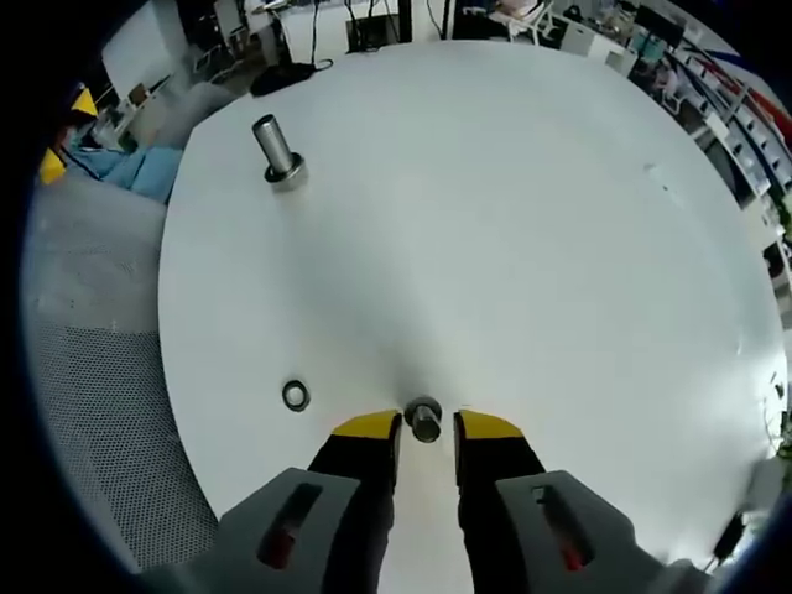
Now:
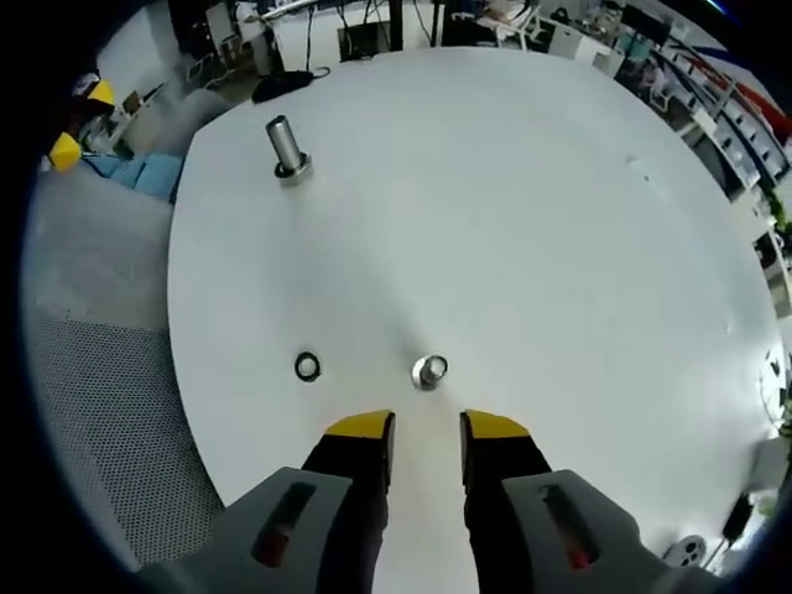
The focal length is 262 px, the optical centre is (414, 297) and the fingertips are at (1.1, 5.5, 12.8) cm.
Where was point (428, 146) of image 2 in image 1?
[435, 146]
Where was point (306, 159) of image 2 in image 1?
[299, 160]
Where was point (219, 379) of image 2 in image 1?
[208, 395]
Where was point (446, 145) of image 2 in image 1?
[454, 145]
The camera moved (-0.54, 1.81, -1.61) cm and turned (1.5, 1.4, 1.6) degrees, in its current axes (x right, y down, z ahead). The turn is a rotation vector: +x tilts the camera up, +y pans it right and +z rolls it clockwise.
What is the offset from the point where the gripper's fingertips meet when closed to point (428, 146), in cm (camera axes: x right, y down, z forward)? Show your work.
Same point in image 1: (435, 146)
Lens distortion: too large to triangulate
Estimated depth ~ 22.2 cm
Right of the camera ~ 1.4 cm
Down from the camera ~ -14.5 cm
From the fingertips = (right, down, depth) - fingertips = (1.4, -14.5, 22.2) - (1.1, 5.5, 12.8) = (0.3, -20.0, 9.4) cm
If I closed now, would that point be between the fingertips? no
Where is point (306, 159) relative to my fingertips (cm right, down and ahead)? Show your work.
Same point in image 1: (299, 160)
Lens distortion: large, but it mostly cancels out here
With the camera's turn undone = (299, 160) rotated by (-1.5, -1.4, -1.6) degrees = (289, 170)
Disparity in x = 289 - 306 = -17 px
Pixels from centre = 289 - 414 = -125 px
Depth = (focal length * move right - pixels from centre * move ahead) / disparity = (262 * (-0.54) - (-125) * (-1.61)) / (-17) = (-141.48 - 201.25) / (-17) = -342.73 / (-17) = 20.2 cm
Right of the camera ~ -9.9 cm
Down from the camera ~ -12.8 cm
From the fingertips = (right, down, depth) - fingertips = (-9.9, -12.8, 20.2) - (1.1, 5.5, 12.8) = (-11.0, -18.3, 7.4) cm
If I closed now, would that point be between the fingertips? no
